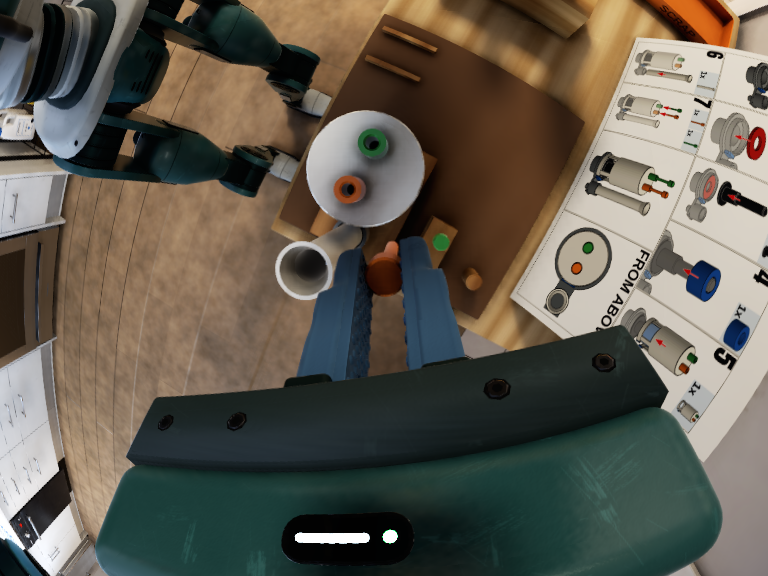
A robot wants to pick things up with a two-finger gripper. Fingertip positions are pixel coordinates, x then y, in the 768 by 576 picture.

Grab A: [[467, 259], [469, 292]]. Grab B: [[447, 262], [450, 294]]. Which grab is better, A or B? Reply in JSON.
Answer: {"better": "A", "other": "misses"}

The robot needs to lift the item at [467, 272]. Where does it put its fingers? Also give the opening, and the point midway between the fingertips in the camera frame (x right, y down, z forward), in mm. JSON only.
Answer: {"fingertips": [[456, 285], [483, 267]], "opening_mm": 39, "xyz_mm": [102, -14, 415]}

